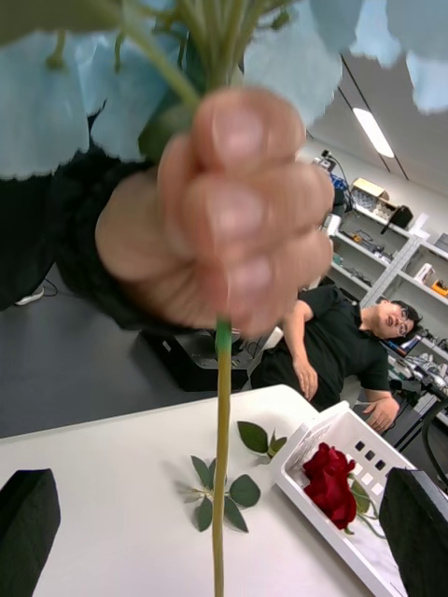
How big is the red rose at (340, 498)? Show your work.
Physical span ≈ 8.3 cm
Edge pixels: (318, 475), (355, 515)
Span in the image = √((355 − 318)² + (515 − 475)²) = 54 px
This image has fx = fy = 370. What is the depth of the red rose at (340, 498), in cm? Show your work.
Distance = focal length × physical span ÷ span in the image = 370 × 8.3 ÷ 54 = 56.9 cm
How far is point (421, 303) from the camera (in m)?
5.083
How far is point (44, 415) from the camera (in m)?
1.452
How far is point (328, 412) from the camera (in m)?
0.677
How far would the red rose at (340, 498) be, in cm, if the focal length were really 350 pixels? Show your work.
Distance = focal length × physical span ÷ span in the image = 350 × 8.3 ÷ 54 = 53.8 cm
